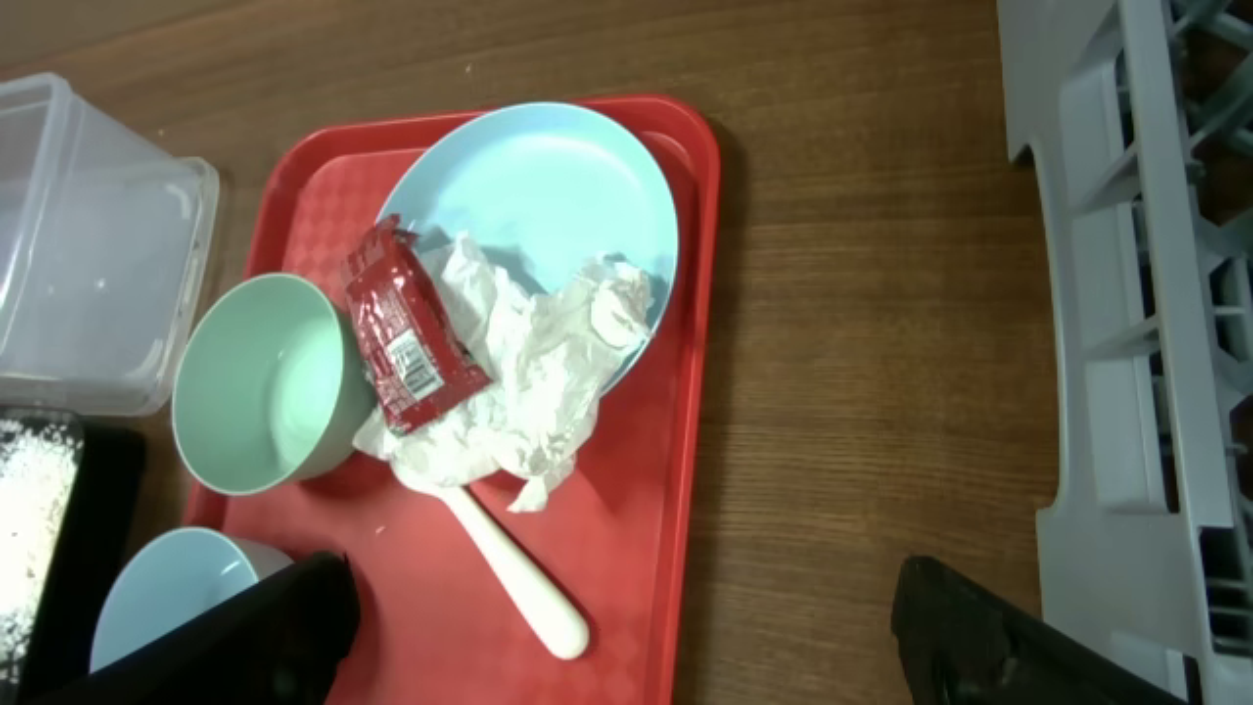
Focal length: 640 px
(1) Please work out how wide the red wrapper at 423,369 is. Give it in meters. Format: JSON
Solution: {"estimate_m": 0.046}
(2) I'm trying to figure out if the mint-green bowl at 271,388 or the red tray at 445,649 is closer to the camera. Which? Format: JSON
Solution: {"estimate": "red tray"}
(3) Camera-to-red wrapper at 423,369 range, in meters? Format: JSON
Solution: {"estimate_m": 0.310}
